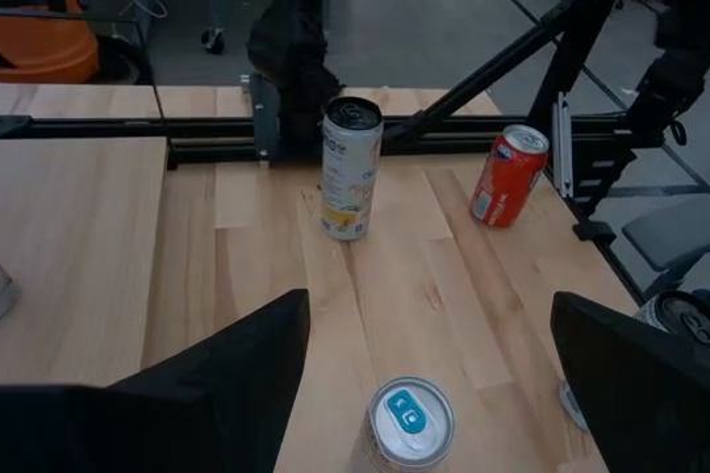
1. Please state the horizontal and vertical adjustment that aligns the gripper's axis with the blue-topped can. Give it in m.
left: 0.008 m, then down: 0.126 m
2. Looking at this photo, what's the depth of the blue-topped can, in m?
0.242 m
